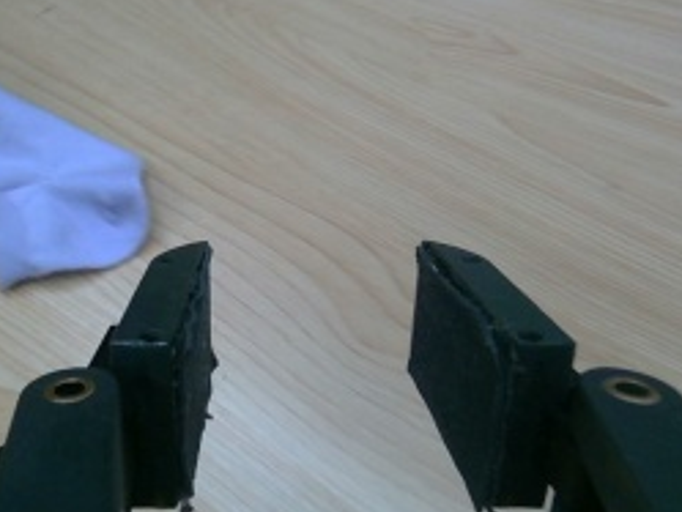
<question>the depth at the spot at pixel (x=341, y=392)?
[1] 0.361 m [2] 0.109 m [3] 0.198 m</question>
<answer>3</answer>
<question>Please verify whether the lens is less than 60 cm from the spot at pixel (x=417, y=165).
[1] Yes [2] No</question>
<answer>1</answer>
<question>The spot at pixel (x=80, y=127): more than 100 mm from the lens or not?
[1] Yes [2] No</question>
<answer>1</answer>
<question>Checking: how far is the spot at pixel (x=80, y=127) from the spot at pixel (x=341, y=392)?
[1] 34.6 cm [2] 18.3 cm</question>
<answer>2</answer>
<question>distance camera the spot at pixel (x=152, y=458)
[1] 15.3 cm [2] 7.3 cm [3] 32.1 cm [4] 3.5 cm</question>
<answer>2</answer>
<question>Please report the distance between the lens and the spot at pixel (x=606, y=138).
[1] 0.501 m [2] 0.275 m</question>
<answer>2</answer>
